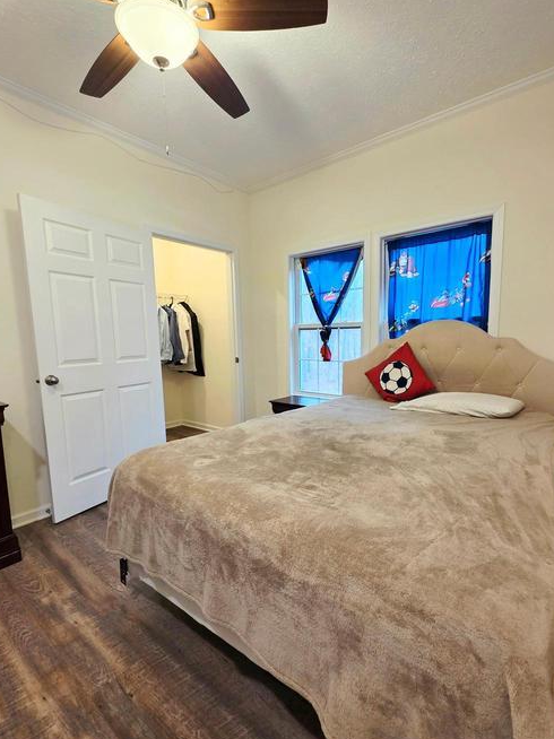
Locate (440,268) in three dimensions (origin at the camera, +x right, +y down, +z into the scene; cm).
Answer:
(132, -81, 273)

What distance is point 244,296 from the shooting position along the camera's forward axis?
13.0 feet

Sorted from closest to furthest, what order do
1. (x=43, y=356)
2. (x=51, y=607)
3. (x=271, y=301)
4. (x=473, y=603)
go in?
(x=473, y=603), (x=51, y=607), (x=43, y=356), (x=271, y=301)

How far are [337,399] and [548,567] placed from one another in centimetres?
205

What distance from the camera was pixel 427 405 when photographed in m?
2.29

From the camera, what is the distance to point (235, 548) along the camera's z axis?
1031mm

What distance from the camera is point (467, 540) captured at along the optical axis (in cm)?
85

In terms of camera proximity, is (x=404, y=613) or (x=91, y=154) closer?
(x=404, y=613)

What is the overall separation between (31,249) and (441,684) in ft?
9.40

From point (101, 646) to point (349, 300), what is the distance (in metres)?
2.96

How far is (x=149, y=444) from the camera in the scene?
10.0ft

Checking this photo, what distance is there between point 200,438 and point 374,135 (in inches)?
108

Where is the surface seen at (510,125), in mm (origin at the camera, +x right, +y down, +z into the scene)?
(1577, -1638, 2285)

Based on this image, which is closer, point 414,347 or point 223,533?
point 223,533

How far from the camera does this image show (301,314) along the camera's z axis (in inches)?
147

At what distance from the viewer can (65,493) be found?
8.09 feet

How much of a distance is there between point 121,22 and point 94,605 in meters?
2.53

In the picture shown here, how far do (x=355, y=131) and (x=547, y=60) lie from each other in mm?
1232

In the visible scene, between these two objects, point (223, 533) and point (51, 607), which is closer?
point (223, 533)

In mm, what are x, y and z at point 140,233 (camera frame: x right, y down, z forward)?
(-1111, -1121, 2935)

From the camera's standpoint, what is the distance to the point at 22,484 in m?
2.47

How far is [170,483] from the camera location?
52.3 inches

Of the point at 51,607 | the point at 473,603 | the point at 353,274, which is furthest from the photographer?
the point at 353,274
